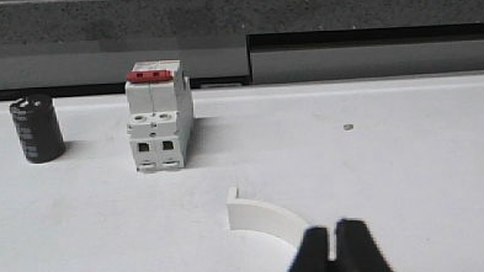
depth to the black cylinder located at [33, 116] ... 44 centimeters
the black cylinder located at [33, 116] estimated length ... 5 centimeters
